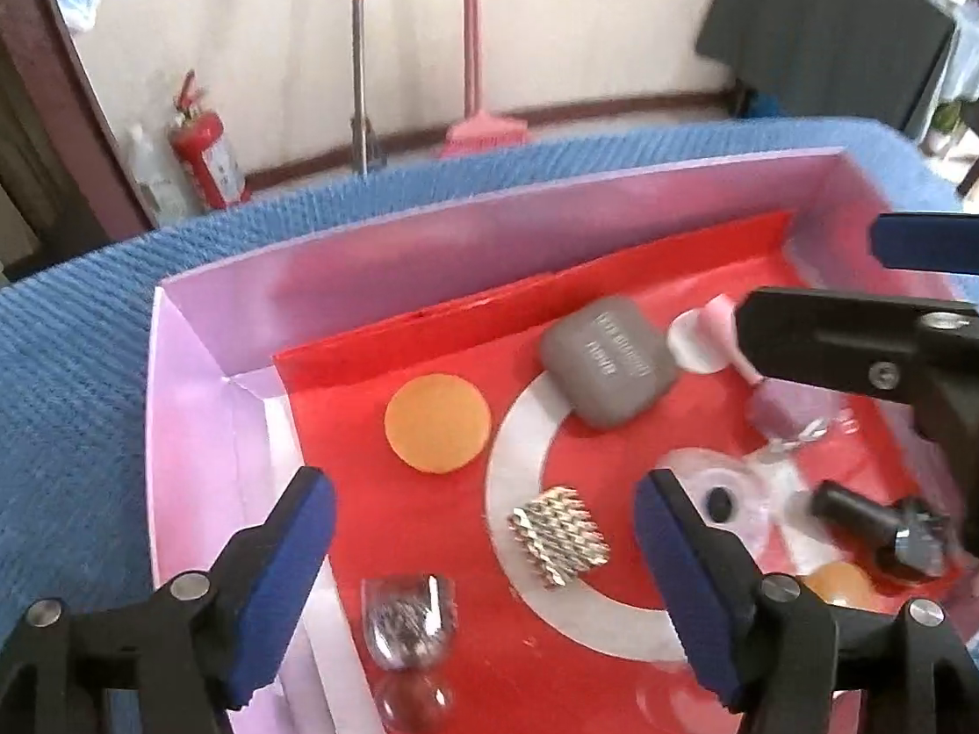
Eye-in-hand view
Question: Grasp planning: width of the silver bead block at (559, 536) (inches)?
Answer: 1.0 inches

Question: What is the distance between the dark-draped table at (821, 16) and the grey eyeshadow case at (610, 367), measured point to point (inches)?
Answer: 48.7 inches

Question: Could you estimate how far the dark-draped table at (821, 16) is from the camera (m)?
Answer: 0.885 metres

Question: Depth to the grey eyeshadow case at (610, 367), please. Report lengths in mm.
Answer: 204 millimetres

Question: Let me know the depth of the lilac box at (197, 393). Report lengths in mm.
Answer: 177 millimetres

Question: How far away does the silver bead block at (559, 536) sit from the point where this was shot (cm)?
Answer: 16.7 centimetres

